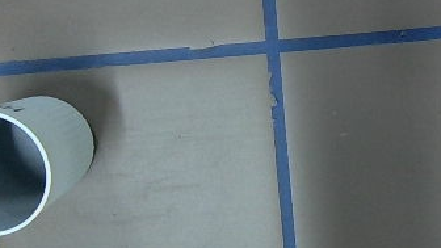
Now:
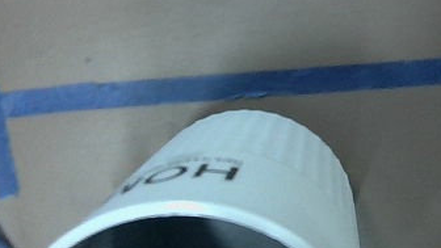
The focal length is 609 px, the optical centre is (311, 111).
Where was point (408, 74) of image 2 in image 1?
[172, 55]
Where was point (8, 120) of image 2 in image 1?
out of view
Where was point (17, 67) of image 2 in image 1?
out of view
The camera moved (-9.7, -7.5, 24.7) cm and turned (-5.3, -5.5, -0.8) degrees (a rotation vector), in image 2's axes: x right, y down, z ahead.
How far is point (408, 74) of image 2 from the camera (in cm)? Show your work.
Match in image 1: (172, 55)
Lens distortion: small
Without the rotation = (172, 55) rotated by (5.3, 5.5, 0.8) degrees = (232, -3)
Parallax in x = 232 - 408 = -176 px
Pixels from centre = 232 - 311 = -79 px
Depth = (focal length * move right - pixels from centre * move ahead) / parallax = (609 * (-9.7) - (-79) * 24.7) / (-176) = (-5907.3 - (-1951.3)) / (-176) = -3956 / (-176) = 22.5 cm
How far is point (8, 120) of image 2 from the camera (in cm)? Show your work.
Match in image 1: out of view, so can't triangulate
Depth by eye: about 23.7 cm
